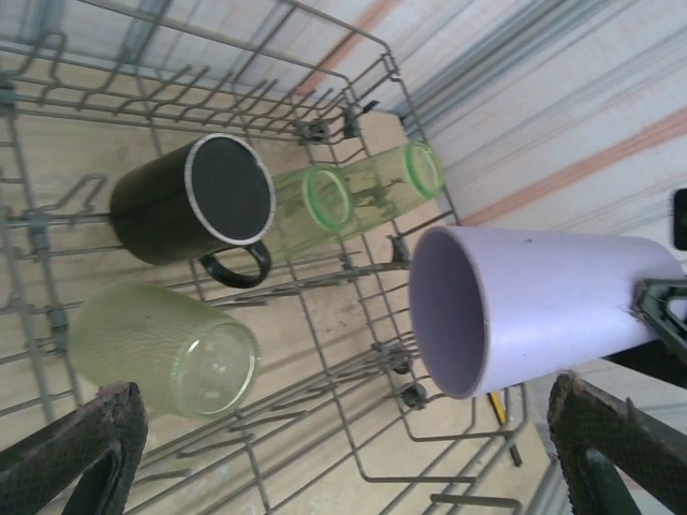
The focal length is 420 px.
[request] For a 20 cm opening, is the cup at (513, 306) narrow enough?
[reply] yes
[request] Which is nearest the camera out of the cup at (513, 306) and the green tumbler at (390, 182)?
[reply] The cup, by the look of it.
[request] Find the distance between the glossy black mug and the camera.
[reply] The camera is 26.6 cm from the glossy black mug.
